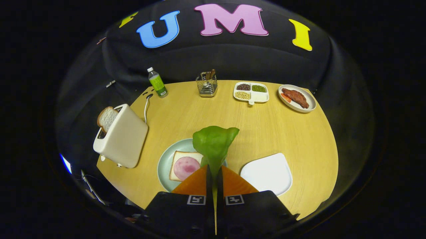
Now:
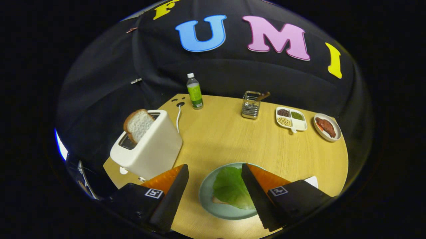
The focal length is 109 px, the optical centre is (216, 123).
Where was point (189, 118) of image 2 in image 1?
[155, 106]
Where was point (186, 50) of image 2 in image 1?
[147, 47]
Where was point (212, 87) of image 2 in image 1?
[175, 75]
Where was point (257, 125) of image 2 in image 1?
[213, 102]
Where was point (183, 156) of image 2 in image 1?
[149, 139]
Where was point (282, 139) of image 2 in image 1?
[239, 113]
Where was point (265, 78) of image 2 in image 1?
[222, 58]
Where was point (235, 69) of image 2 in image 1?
[192, 54]
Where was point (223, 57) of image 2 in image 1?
[179, 46]
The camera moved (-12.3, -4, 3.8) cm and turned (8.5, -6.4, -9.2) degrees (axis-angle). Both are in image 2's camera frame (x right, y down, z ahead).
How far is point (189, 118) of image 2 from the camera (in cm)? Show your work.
In image 1: (155, 106)
Lens distortion: too large to triangulate
Estimated depth ≈ 54.2 cm
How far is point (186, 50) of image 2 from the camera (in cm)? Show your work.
In image 1: (147, 47)
Lens distortion: too large to triangulate
Estimated depth ≈ 53.2 cm
